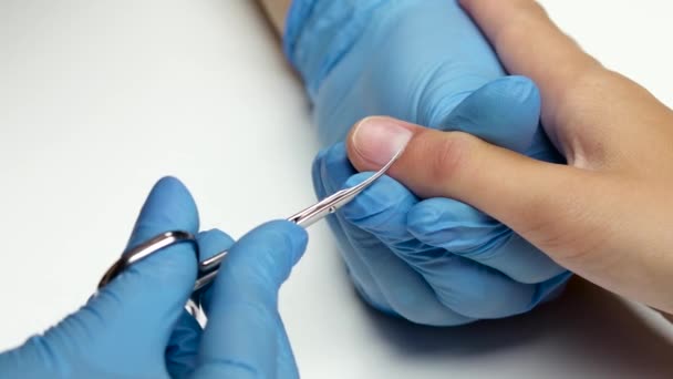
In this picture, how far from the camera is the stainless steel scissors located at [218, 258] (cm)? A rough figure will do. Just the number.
27

